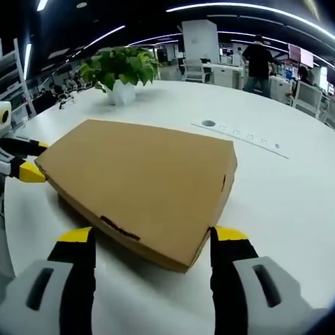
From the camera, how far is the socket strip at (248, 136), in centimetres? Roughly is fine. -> 35 cm.
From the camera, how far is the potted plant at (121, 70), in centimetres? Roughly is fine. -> 50 cm.
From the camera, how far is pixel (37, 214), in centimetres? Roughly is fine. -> 21 cm.
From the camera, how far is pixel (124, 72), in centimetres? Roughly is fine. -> 50 cm.
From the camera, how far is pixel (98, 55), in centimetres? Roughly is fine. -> 43 cm.
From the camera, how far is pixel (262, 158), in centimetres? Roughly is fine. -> 29 cm.
